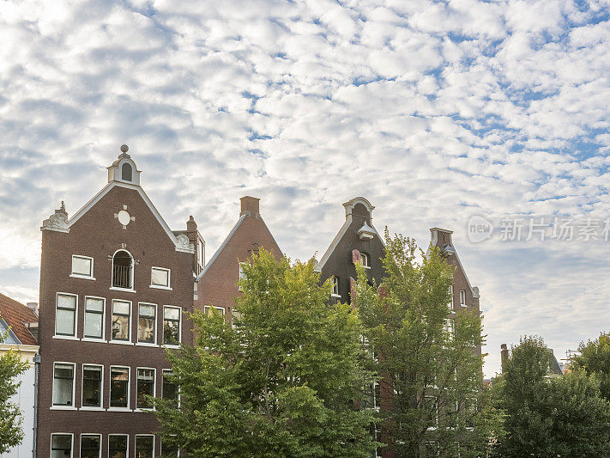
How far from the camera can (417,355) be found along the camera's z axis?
129 ft

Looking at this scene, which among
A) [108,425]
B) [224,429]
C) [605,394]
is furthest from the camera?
[605,394]

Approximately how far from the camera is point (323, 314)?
113 ft

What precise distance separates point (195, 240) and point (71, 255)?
30.4ft

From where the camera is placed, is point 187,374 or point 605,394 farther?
point 605,394

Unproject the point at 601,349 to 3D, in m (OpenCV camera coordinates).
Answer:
(21.08, 8.53, 52.29)

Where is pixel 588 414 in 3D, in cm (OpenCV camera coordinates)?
(1713, 1122, 4456)

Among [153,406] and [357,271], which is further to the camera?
[357,271]

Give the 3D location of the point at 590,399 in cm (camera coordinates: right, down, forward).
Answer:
(1730, 1034, 4458)

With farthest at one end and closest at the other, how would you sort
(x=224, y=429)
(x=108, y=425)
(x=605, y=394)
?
(x=605, y=394) → (x=108, y=425) → (x=224, y=429)

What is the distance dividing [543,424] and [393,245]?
46.9 ft

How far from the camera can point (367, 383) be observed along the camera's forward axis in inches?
1471

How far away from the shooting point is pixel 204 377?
3206 cm

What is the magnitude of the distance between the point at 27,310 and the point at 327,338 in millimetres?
19037

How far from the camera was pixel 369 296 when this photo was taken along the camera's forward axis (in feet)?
135

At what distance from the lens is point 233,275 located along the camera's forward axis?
43.1 metres

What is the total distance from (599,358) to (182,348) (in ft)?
104

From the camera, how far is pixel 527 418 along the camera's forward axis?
44636mm

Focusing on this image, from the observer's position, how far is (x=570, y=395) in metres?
45.1

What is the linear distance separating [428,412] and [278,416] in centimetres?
952

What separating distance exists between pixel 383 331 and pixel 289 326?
7.87m

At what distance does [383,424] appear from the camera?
39.8m

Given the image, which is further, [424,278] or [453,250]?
[453,250]
